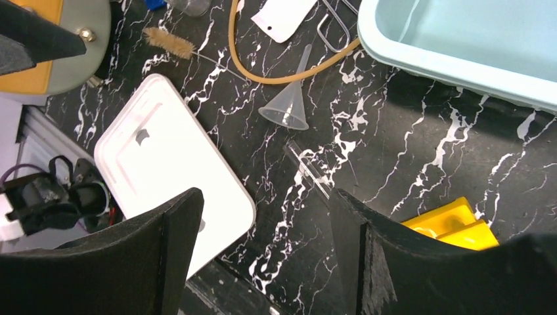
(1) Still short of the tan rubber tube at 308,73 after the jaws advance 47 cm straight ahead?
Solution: No.
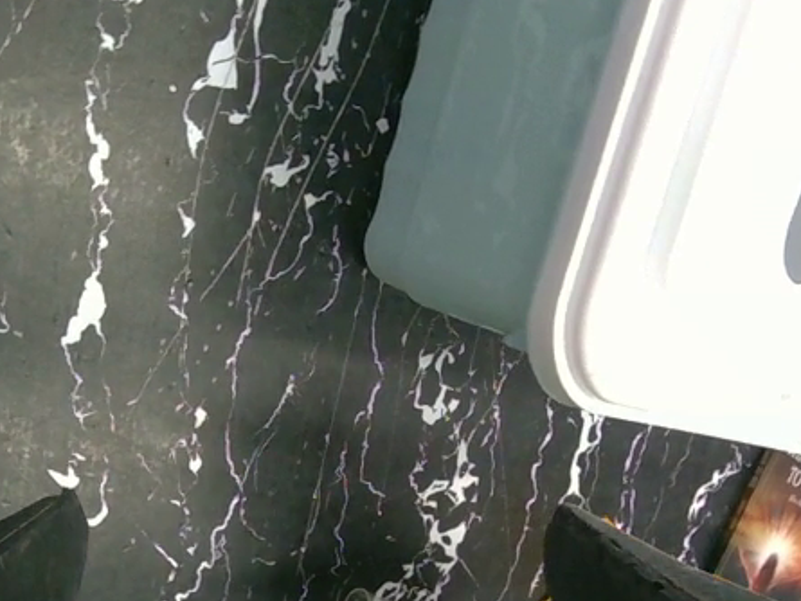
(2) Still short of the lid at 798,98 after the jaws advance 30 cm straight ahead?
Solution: No.
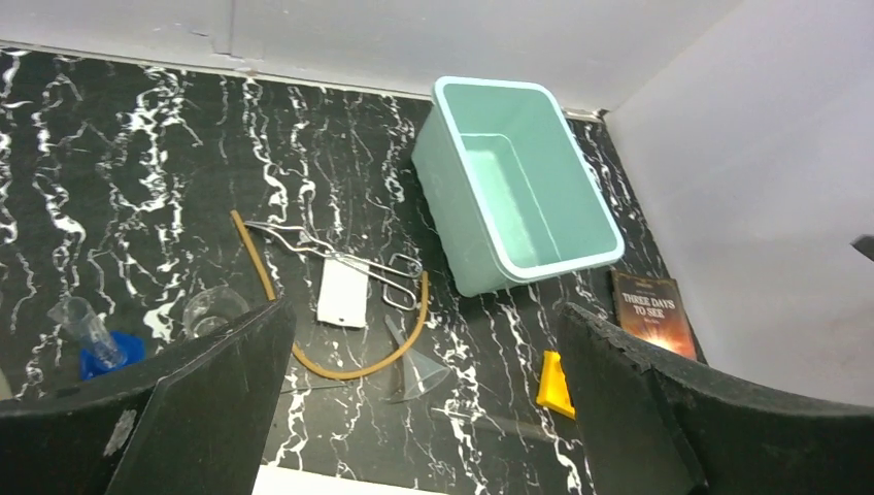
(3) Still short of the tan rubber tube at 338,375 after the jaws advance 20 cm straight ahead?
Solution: No.
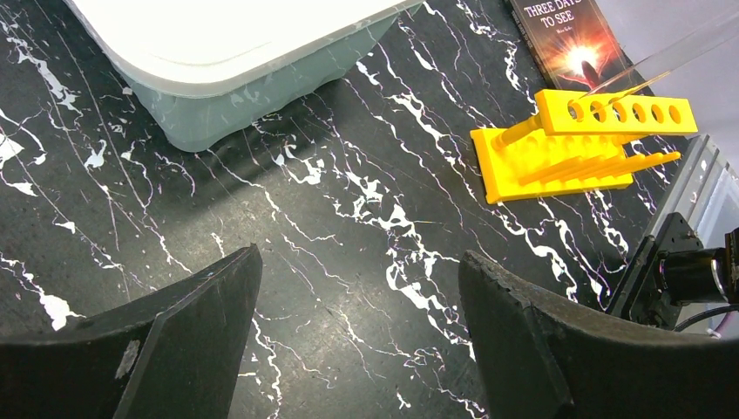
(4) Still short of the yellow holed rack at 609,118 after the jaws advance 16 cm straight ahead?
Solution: Yes.
